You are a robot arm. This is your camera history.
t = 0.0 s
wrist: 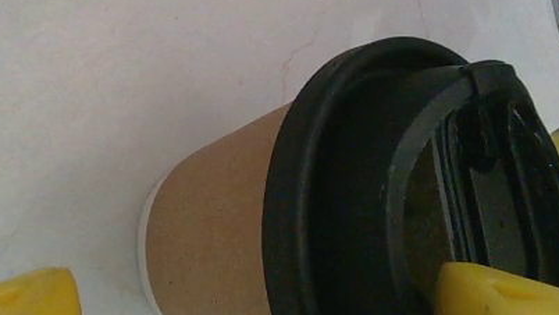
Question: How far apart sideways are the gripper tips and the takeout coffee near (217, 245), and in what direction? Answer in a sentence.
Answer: Taken left-right from the claw, the takeout coffee near (217, 245) is located 0.8 cm to the left.

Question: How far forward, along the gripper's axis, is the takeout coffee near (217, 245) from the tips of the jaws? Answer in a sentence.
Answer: To be level with the takeout coffee near (217, 245), the gripper must still advance 2.7 cm.

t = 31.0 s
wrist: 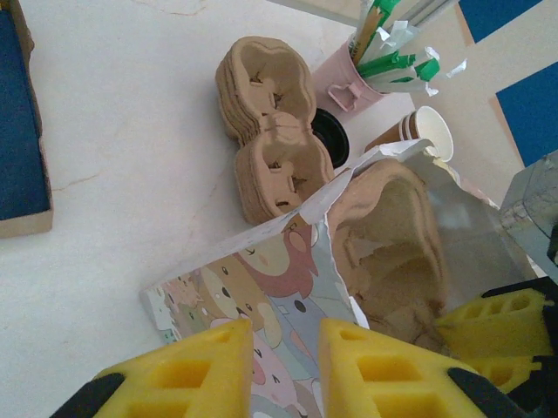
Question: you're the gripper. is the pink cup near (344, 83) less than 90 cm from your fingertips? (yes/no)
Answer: Yes

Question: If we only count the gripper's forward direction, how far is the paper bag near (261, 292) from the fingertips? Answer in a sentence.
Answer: Ignoring sideways offset, the paper bag near (261, 292) is ahead of the fingertips along the approach axis by 6.2 cm.

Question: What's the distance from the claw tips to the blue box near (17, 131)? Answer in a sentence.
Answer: From the fingertips, the distance to the blue box near (17, 131) comes to 30.5 cm.

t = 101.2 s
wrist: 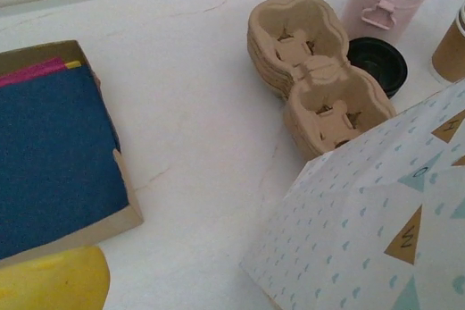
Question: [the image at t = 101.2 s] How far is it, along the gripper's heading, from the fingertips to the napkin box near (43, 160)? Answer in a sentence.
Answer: The fingertips would come level with the napkin box near (43, 160) after a forward move of 23.5 cm.

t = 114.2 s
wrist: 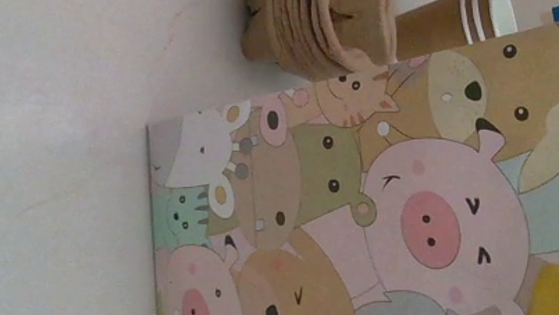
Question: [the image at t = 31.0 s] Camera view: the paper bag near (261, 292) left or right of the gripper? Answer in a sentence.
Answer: The side of the gripper that the paper bag near (261, 292) is on is the left.

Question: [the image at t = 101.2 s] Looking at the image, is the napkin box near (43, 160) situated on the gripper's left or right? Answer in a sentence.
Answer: Relative to my fingers, the napkin box near (43, 160) is on my left.

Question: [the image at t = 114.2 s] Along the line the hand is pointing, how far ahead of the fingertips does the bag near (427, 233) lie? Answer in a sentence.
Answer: The gripper's remaining advance to be level with the bag near (427, 233) is 8.6 cm.

